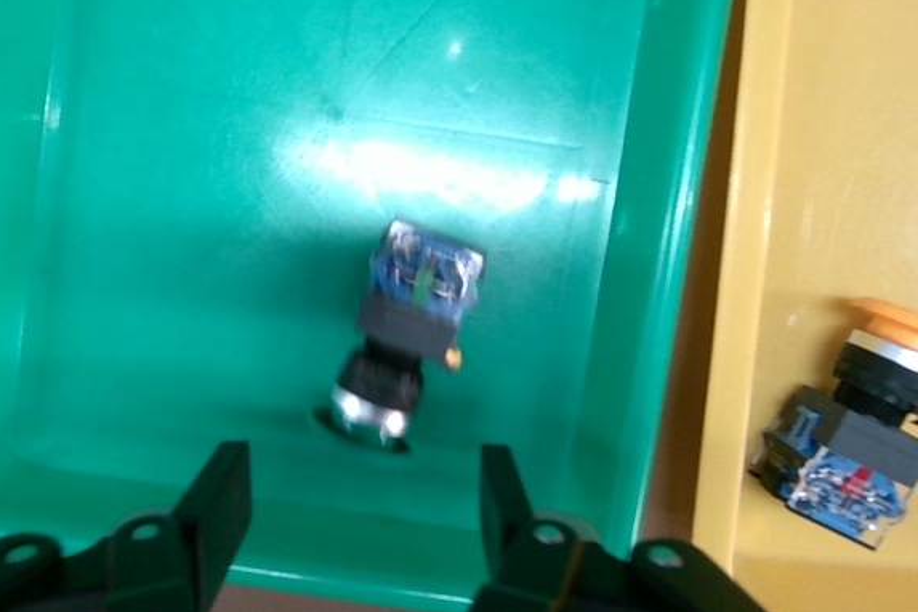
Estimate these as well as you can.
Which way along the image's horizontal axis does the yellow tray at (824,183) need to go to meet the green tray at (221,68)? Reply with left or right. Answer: left
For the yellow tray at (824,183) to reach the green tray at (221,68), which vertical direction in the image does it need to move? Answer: up
